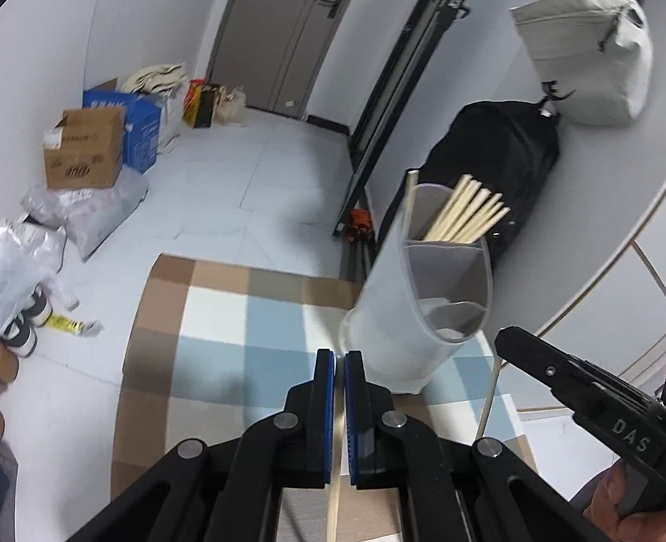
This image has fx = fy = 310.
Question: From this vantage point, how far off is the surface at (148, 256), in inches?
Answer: approx. 31.3 in

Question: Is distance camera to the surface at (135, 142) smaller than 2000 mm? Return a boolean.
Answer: true

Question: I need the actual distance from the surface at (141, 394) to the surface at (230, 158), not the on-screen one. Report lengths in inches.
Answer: approx. 54.7 in

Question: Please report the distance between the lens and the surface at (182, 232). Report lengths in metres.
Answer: approx. 0.912 m

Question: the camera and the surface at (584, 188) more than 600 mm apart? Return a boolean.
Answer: false

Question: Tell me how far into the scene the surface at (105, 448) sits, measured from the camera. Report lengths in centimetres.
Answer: approx. 40.8 cm

